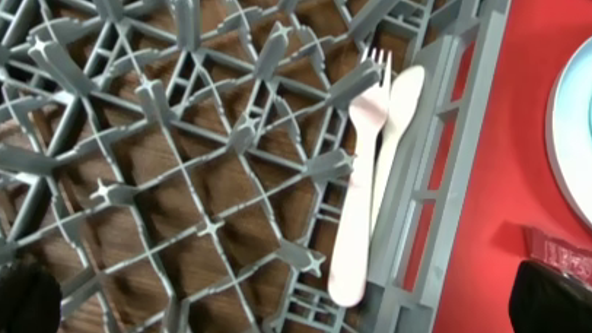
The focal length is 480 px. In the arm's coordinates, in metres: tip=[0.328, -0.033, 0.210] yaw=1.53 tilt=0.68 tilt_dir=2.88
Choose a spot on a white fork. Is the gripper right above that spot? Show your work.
White fork: pixel (360, 190)
Where the gripper would land: (223, 238)
Error right in the picture ≈ 0.081 m
Error up in the picture ≈ 0.030 m
Picture right, in the arm's axes = (cos(yaw), sin(yaw)) = (cos(1.53), sin(1.53)) = (0.041, 0.999)
Picture up, in the arm's axes = (-sin(yaw), cos(yaw)) = (-0.999, 0.041)
Move = error right · picture right + error up · picture up = 0.081 · (0.041, 0.999) + 0.030 · (-0.999, 0.041) = (-0.027, 0.082) m
New position = tip + move = (0.328, -0.033) + (-0.027, 0.082) = (0.301, 0.049) m
Distance to move = √((-0.027)² + 0.082²) = 0.086 m
Lined up (within 0.02 m)? 0.086 ≥ 0.02, so no
